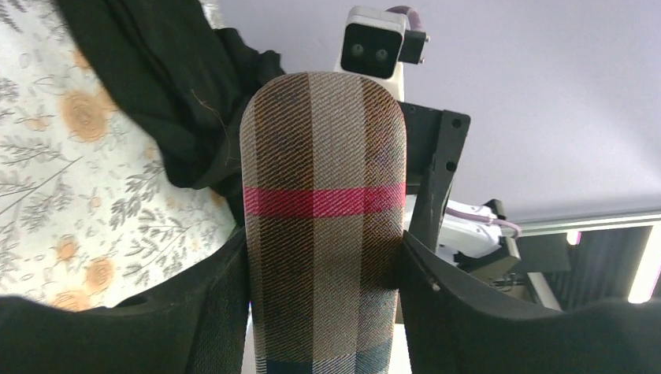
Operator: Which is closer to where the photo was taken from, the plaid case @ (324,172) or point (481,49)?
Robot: the plaid case @ (324,172)
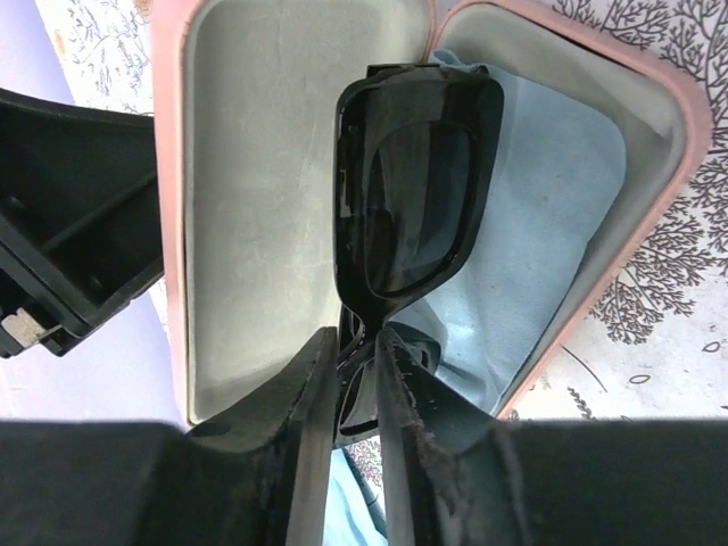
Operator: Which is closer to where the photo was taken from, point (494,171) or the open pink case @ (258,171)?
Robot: the open pink case @ (258,171)
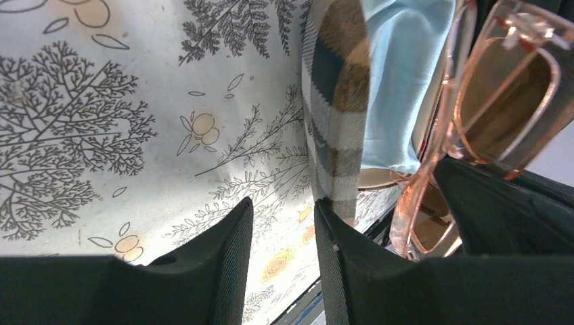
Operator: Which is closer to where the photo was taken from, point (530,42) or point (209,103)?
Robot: point (530,42)
